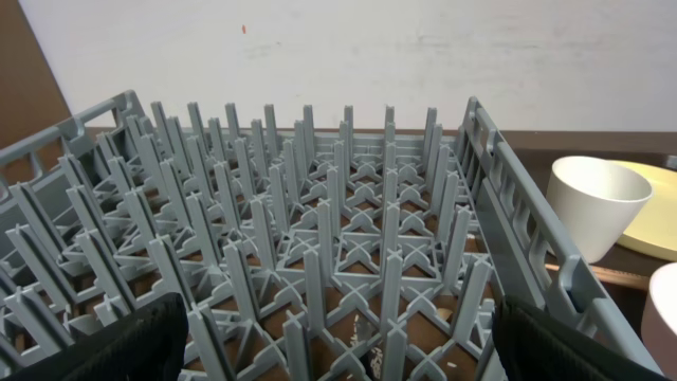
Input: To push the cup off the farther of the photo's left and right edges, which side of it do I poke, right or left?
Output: right
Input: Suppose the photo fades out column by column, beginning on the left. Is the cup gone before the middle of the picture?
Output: no
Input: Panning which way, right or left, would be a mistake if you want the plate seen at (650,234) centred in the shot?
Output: left
